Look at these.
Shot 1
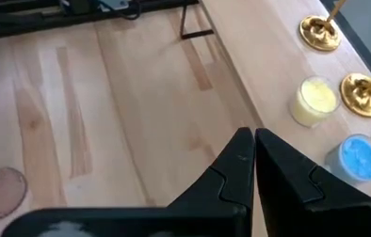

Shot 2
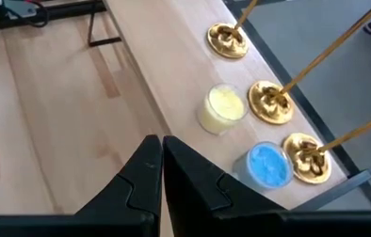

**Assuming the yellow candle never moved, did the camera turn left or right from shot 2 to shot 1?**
left

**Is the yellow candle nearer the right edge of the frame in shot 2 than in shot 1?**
no

